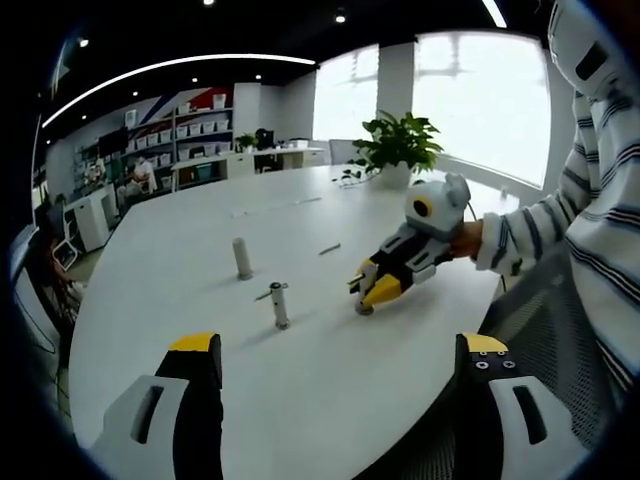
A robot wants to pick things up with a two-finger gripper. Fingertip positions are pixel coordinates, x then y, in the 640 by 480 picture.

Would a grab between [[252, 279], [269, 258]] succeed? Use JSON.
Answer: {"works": false, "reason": "misses"}

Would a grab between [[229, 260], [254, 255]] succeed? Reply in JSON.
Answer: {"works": true}

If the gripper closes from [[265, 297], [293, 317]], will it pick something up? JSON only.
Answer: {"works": true}

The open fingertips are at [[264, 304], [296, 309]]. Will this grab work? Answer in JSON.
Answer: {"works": true}

